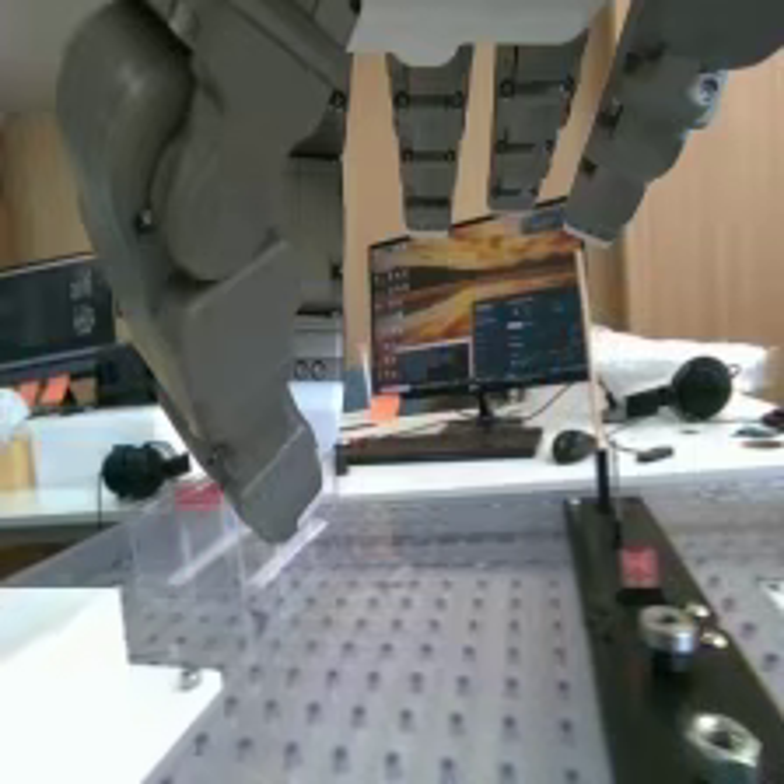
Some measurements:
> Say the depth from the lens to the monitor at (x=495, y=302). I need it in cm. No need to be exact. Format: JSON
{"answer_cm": 115}
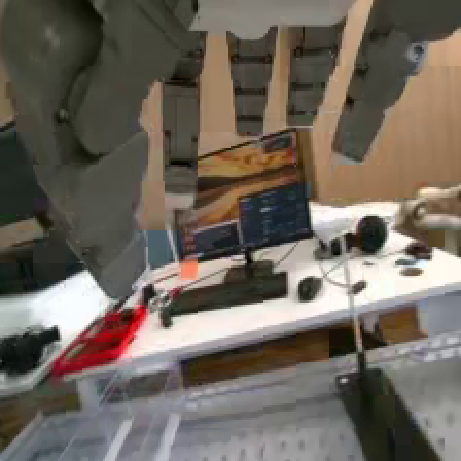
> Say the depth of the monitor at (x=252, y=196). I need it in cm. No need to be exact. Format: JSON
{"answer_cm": 110}
